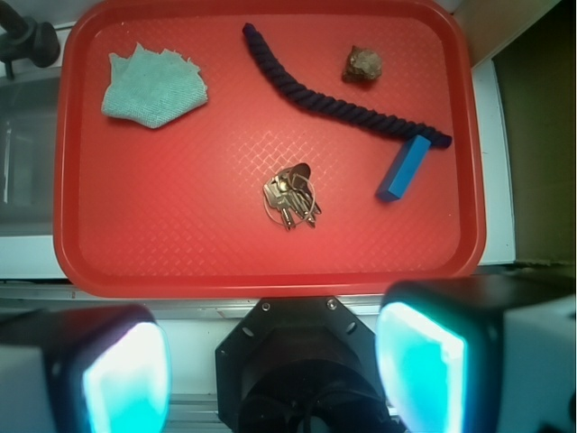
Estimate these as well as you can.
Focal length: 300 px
Q: how far the spot at (54, 142) from the rock at (362, 64)
A) 6 cm
B) 18 cm
C) 33 cm
D) 10 cm
A: C
Q: how far the spot at (290, 281) from the spot at (143, 89)
A) 42 cm
B) 23 cm
A: B
Q: how far the spot at (463, 30) from the spot at (498, 245)
A) 46 cm
B) 177 cm
C) 23 cm
D) 90 cm
A: C
Q: how far the spot at (44, 155) from the spot at (258, 110)
A) 24 cm
B) 5 cm
C) 12 cm
A: A
Q: camera to the rock at (362, 64) distance pls
A) 27 cm
B) 39 cm
C) 19 cm
A: A
